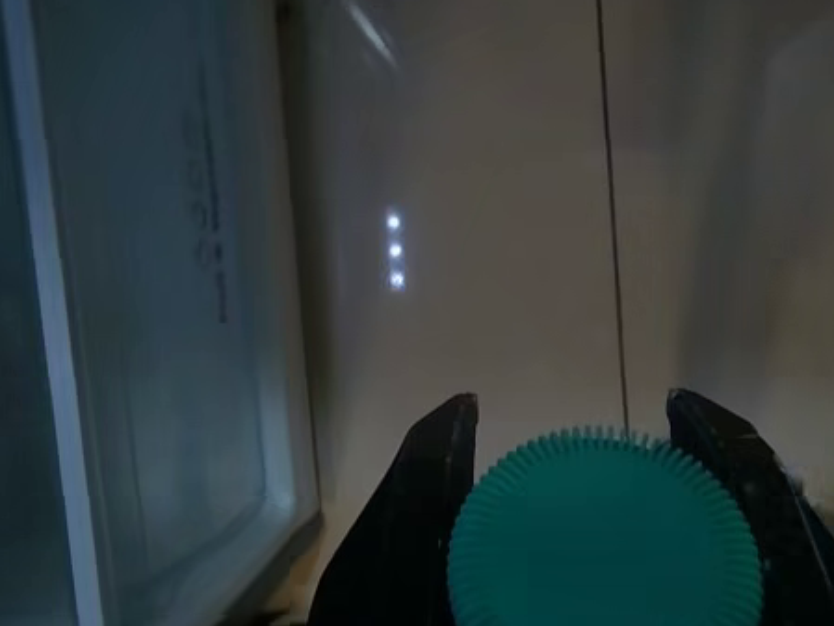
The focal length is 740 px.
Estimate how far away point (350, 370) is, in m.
0.614
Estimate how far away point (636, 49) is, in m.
0.591
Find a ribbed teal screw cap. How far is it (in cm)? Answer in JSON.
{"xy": [608, 580], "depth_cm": 6.7}
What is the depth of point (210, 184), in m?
0.488
